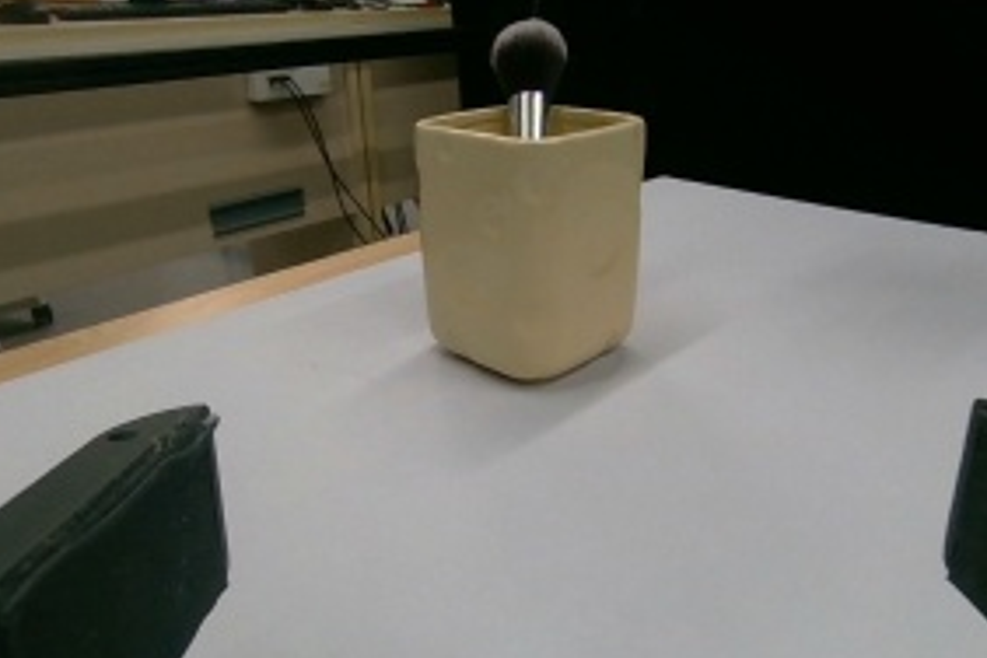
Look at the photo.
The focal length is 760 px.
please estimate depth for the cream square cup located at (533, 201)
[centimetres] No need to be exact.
Roughly 30 cm
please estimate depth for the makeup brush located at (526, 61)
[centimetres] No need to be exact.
Roughly 35 cm
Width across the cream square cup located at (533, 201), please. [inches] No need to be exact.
Roughly 4 in
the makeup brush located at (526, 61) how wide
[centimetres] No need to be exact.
Roughly 3 cm
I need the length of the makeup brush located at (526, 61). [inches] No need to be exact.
Roughly 2 in
